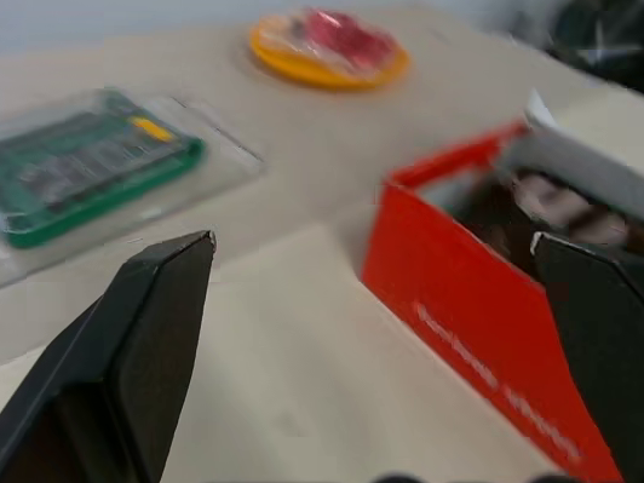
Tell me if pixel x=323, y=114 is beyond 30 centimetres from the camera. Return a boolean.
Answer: True
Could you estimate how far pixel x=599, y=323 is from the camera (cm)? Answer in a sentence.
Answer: From where the picture was taken, pixel x=599, y=323 is about 7.8 centimetres away.
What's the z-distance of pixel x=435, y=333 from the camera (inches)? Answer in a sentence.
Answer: The range from the camera to pixel x=435, y=333 is 10.2 inches.
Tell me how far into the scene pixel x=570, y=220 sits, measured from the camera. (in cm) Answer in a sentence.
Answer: Relative to the camera, pixel x=570, y=220 sits at a depth of 27.4 centimetres.
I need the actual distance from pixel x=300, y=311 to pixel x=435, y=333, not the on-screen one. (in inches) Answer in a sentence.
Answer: Measured in 3D, the distance from pixel x=300, y=311 to pixel x=435, y=333 is 3.1 inches.
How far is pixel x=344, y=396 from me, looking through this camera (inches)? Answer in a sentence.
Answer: From where the picture was taken, pixel x=344, y=396 is about 9.7 inches away.
